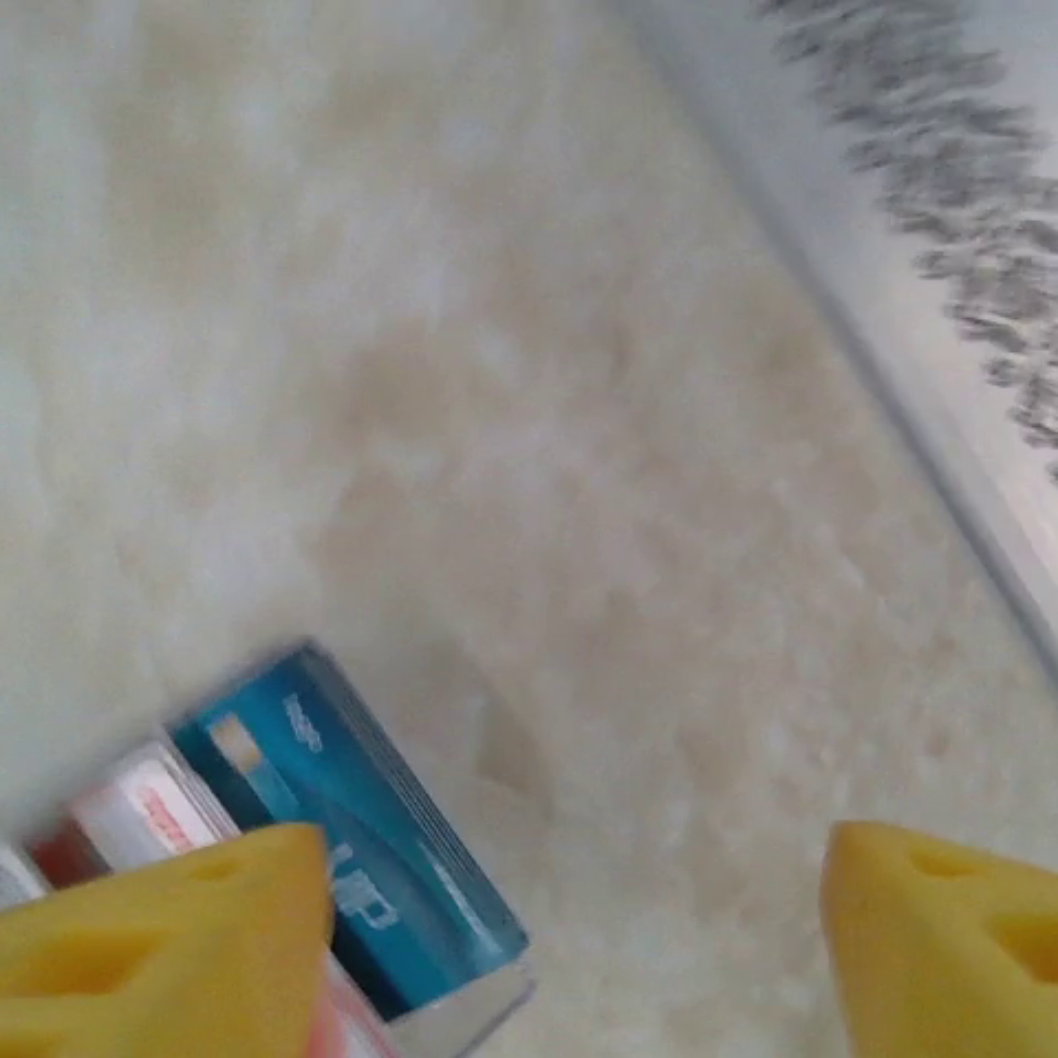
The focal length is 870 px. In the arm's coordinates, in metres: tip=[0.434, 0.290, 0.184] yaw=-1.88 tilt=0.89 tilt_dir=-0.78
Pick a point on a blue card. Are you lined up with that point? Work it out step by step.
Blue card: pixel (366, 851)
Going straight down, the gripper lands at: (261, 835)
Gap right in the image: about 0.011 m
Gap up in the image: about -0.003 m
Image right, in the arm's axes = (cos(yaw), sin(yaw)) = (cos(-1.88), sin(-1.88)) = (-0.304, -0.953)
Image up, in the arm's axes = (-sin(yaw), cos(yaw)) = (0.953, -0.304)
Move = gap right * image right + gap up * image up = 0.011 * (-0.304, -0.953) + (-0.003) * (0.953, -0.304) = (-0.006, -0.010) m
Goal = tip + move = (0.434, 0.290) + (-0.006, -0.010) = (0.428, 0.280) m
Length of the move = sqrt((-0.006)^2 + (-0.010)^2) = 0.012 m
Lined up (within 0.02 m)? 0.012 < 0.02, so yes
